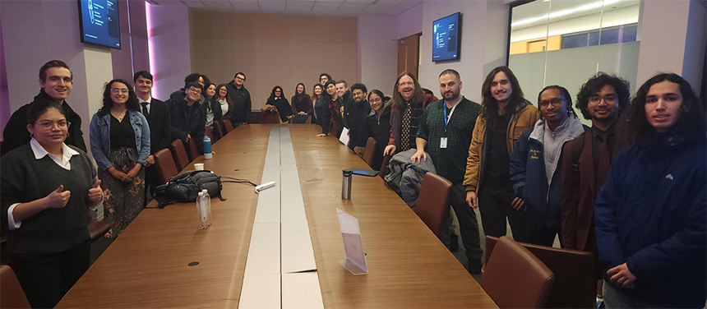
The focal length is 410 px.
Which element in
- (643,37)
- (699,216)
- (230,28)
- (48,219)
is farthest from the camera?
(230,28)

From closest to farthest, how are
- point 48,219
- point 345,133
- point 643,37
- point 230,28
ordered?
point 48,219
point 643,37
point 345,133
point 230,28

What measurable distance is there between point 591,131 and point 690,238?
0.73 metres

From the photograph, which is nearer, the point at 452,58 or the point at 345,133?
the point at 345,133

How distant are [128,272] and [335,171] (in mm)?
1865

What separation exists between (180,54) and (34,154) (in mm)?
7362

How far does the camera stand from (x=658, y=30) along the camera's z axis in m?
2.79

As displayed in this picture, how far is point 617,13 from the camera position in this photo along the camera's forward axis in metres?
3.56

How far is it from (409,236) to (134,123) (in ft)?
7.90

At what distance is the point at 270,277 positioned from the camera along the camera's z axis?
1546 mm

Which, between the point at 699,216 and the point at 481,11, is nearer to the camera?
the point at 699,216

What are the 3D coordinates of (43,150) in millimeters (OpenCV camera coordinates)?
(-1428, -17, 1883)

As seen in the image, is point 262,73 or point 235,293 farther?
point 262,73

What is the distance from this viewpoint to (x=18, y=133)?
98.0 inches

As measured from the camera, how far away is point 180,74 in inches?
340

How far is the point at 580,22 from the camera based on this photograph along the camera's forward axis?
4020 mm

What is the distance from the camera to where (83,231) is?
2012 mm

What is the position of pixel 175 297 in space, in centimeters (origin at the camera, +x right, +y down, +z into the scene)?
(-60, 48, 137)

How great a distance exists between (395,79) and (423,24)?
2463 mm

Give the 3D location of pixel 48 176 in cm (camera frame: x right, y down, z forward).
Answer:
(-139, 10, 187)

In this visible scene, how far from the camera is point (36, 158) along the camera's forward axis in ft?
6.09

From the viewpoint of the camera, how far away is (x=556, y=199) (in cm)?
212

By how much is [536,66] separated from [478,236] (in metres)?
2.64
